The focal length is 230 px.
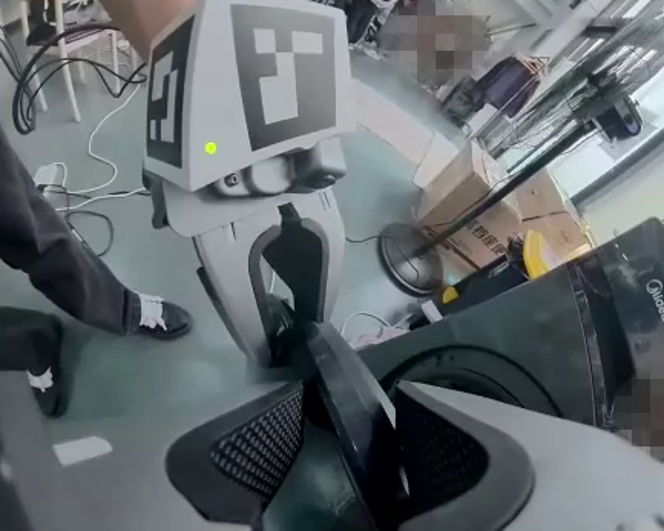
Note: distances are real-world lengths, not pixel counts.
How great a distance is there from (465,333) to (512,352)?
9.7cm

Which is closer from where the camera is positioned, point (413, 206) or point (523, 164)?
point (413, 206)

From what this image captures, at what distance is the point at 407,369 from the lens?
1.363 ft

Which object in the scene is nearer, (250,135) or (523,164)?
(250,135)

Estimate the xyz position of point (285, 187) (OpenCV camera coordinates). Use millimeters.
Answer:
(-25, -43, 124)

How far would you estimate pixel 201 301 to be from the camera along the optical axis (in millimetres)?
674

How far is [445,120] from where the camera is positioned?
275.0cm

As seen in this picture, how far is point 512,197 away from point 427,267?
596 mm

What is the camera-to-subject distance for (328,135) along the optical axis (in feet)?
0.376

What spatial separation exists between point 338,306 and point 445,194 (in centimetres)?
75.6

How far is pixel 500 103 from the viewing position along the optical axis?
6.822ft

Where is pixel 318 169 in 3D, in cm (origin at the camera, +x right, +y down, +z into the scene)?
(-0.8, -5.1, 11.9)

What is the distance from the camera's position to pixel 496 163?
3.686ft

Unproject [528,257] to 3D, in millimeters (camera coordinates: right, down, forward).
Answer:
(651, -33, 626)

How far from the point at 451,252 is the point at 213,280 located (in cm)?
133.3

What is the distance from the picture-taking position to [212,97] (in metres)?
0.076

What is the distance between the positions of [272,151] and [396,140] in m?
1.951

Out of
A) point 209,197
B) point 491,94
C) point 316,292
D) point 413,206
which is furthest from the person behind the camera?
point 491,94

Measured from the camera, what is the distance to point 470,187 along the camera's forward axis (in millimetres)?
922

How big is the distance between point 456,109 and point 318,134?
422.0 cm

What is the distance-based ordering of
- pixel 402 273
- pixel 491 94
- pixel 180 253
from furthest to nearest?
1. pixel 491 94
2. pixel 402 273
3. pixel 180 253

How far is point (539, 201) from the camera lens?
886mm

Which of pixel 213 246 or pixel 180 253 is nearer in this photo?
pixel 213 246
